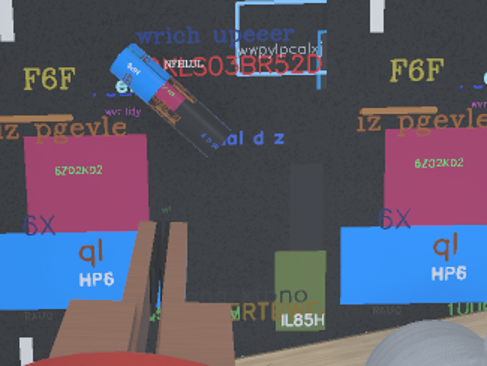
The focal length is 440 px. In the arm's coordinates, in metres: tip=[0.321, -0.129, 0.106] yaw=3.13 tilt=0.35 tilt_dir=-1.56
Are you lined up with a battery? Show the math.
Battery: at (170, 99)
Where the gripper would land: (178, 189)
Error right in the picture ≈ -0.005 m
Error up in the picture ≈ 0.047 m
Picture right, in the arm's axes = (cos(yaw), sin(yaw)) = (cos(3.13), sin(3.13)) = (-1.000, 0.012)
Picture up, in the arm's axes = (-sin(yaw), cos(yaw)) = (-0.012, -1.000)
Move = error right × picture right + error up × picture up = -0.005 × (-1.000, 0.012) + 0.047 × (-0.012, -1.000) = (0.004, -0.047) m
Target = tip + move = (0.321, -0.129) + (0.004, -0.047) = (0.325, -0.176) m
Distance to move = √(0.004² + (-0.047)²) = 0.047 m
Lined up (within 0.02 m)? 0.047 ≥ 0.02, so no
